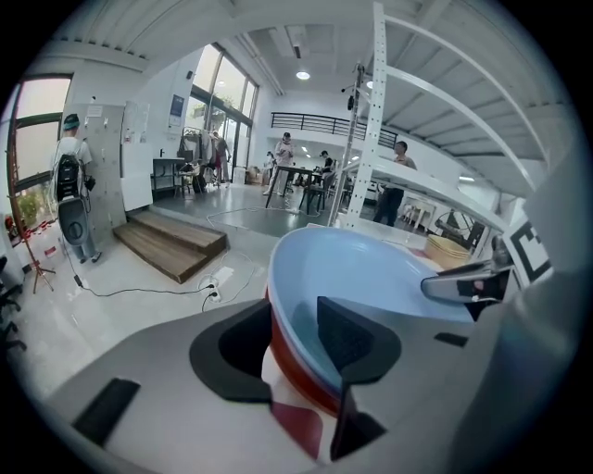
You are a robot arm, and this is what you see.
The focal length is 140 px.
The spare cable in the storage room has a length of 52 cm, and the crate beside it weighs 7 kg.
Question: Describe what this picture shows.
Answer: A gripper is close to a light blue dish in a bright, high-ceilinged workspace with large windows, metal shelving, wooden steps and several people in the background.

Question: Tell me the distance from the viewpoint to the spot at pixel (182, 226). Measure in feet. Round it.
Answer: 5 ft from the camera.

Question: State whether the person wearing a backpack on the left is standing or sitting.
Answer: Standing up

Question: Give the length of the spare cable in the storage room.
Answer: The spare cable in the storage room is 52 cm long.

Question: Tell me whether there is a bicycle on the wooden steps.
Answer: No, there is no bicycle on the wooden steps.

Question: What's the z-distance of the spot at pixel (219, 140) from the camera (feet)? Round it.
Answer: Roughly 11 ft from the viewpoint.

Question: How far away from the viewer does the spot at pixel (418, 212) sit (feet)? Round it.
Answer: Maybe 10 ft.

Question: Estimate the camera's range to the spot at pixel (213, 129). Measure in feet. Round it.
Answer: Close to 11 ft.

